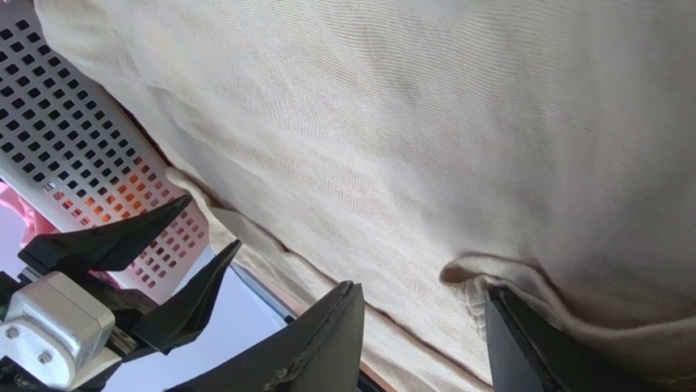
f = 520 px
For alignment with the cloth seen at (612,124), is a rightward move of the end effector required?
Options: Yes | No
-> Yes
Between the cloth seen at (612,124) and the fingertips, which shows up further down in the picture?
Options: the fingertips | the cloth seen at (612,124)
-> the fingertips
